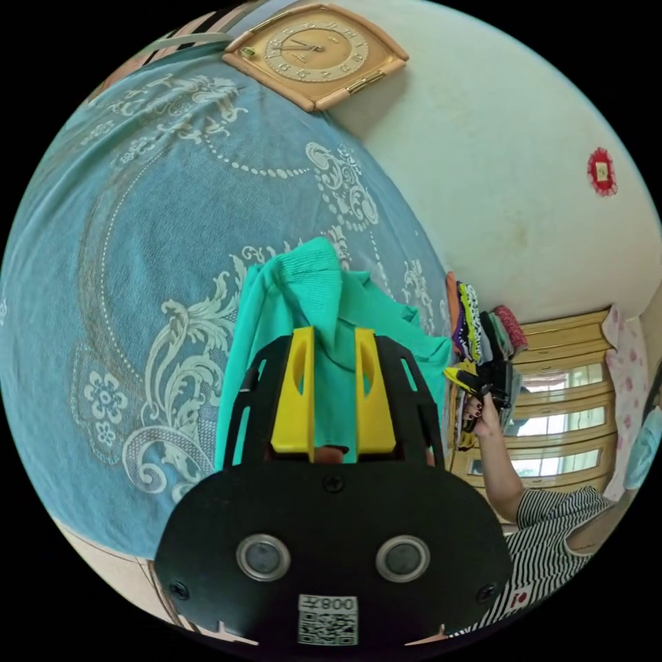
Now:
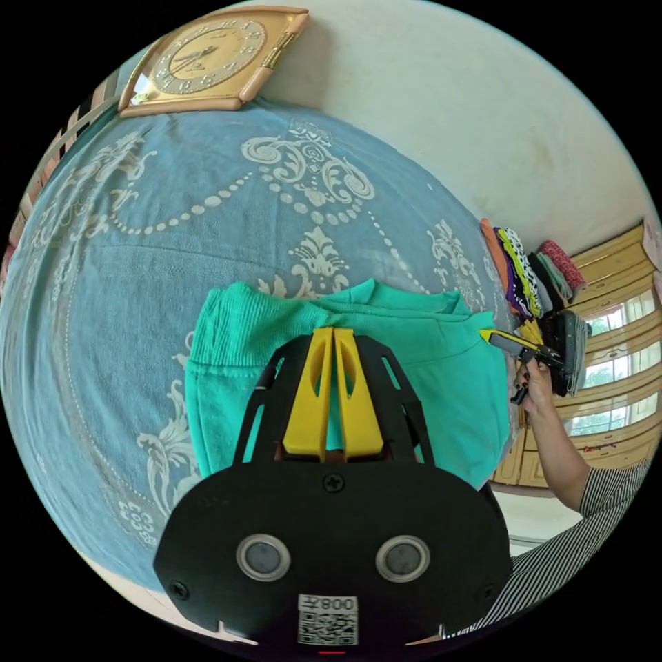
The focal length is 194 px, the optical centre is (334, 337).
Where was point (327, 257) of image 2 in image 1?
[340, 247]
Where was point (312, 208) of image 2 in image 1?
[339, 212]
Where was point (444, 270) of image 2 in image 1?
[409, 293]
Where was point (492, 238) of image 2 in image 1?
[453, 289]
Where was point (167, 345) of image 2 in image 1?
[228, 245]
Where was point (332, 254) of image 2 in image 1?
[343, 246]
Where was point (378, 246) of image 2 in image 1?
[371, 256]
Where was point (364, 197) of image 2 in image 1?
[370, 220]
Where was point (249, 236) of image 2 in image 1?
[300, 209]
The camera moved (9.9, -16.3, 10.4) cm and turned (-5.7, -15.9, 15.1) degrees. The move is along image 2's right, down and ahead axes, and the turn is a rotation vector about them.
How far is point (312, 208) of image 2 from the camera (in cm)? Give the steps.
Same point in image 1: (339, 212)
Lens distortion: too large to triangulate
Depth by eye ~ 39.3 cm
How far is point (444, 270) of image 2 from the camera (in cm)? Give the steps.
Same point in image 1: (409, 293)
Lens distortion: too large to triangulate
Depth by eye ~ 62.2 cm
